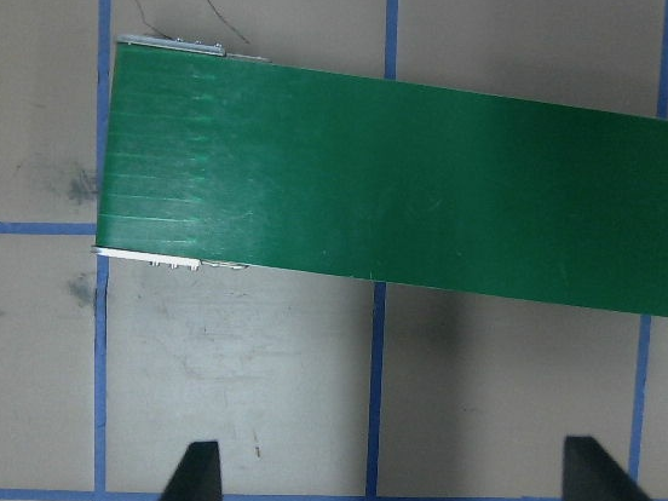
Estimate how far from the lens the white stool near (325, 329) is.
no white stool in this image
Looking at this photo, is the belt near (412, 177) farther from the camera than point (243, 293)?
no
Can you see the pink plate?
no
